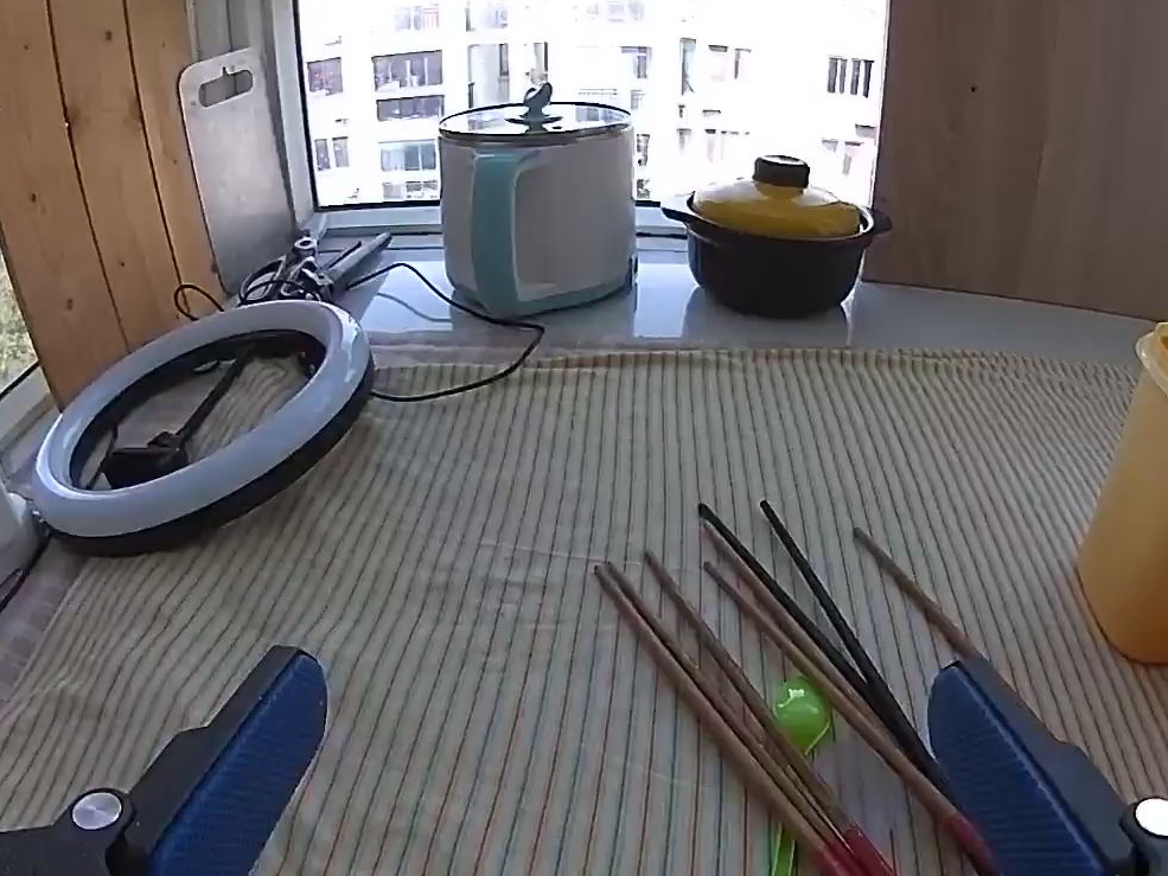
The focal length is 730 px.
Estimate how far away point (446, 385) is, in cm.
48.0
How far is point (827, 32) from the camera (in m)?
0.633
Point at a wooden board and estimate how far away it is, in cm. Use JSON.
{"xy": [1089, 106], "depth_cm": 54.4}
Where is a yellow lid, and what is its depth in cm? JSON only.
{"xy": [772, 203], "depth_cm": 55.5}
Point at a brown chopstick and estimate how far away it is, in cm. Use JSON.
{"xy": [653, 635], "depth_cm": 31.4}
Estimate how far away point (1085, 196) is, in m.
0.593
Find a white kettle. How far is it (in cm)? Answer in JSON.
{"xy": [535, 186], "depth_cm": 51.0}
